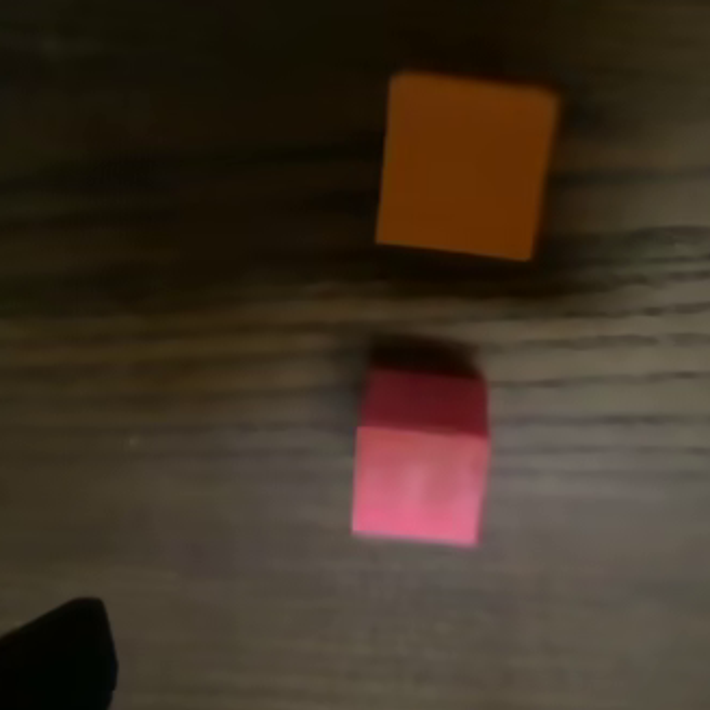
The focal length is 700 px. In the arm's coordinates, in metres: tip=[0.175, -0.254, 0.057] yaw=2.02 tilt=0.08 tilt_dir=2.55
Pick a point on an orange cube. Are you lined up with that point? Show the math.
Orange cube: pixel (468, 130)
Going straight down, the gripper lands at: (442, 480)
Offset right in the picture ≈ 0.005 m
Offset up in the picture ≈ 0.063 m
Picture right, in the arm's axes = (cos(yaw), sin(yaw)) = (cos(2.02), sin(2.02)) = (-0.434, 0.901)
Picture up, in the arm's axes = (-sin(yaw), cos(yaw)) = (-0.901, -0.434)
Move = offset right × picture right + offset up × picture up = 0.005 × (-0.434, 0.901) + 0.063 × (-0.901, -0.434) = (-0.059, -0.023) m
Goal = tip + move = (0.175, -0.254) + (-0.059, -0.023) = (0.116, -0.277) m
Length of the move = √((-0.059)² + (-0.023)²) = 0.063 m
Lined up (within 0.02 m)? 0.063 ≥ 0.02, so no
